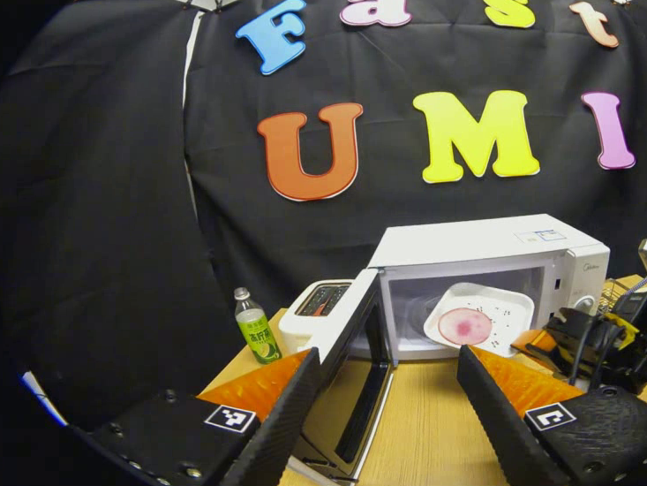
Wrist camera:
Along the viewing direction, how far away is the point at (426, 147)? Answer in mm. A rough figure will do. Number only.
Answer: 661
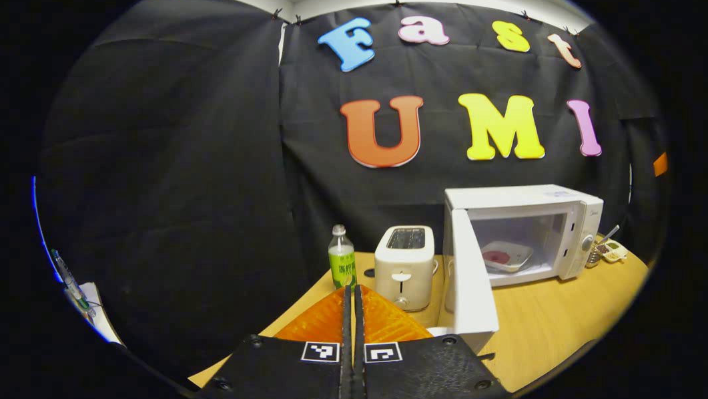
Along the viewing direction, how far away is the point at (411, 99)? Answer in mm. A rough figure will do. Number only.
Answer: 674
